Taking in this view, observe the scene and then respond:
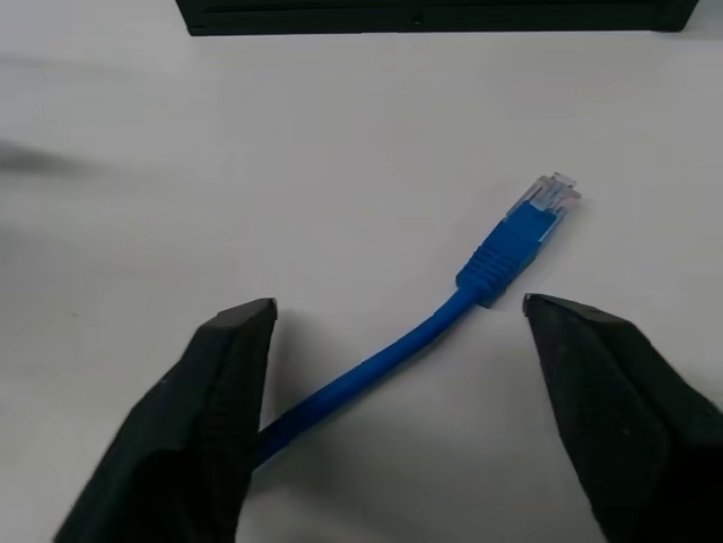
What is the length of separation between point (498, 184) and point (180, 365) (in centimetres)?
10.2

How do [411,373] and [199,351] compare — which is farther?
[411,373]

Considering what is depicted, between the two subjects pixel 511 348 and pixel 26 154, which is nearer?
pixel 511 348

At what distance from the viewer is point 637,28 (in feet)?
0.546

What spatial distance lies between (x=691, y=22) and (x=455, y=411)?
17.9cm

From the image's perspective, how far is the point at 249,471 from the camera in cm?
7.7

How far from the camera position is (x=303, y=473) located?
92 mm

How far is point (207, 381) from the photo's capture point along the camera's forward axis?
0.065 metres

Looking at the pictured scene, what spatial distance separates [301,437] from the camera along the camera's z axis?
0.097 metres

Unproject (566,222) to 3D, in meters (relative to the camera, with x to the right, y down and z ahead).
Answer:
(0.058, -0.014, 0.122)

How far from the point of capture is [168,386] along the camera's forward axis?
65 mm

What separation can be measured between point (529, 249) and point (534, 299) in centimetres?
1.8

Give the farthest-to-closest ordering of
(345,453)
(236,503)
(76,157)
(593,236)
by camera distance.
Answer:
1. (76,157)
2. (593,236)
3. (345,453)
4. (236,503)

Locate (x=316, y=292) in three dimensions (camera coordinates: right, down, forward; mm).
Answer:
(-10, 5, 117)

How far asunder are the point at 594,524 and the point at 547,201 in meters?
0.077

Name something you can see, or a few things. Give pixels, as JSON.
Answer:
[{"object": "blue ethernet cable", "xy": [373, 362]}]

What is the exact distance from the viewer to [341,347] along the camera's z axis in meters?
0.108

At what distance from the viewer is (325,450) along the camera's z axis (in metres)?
0.095
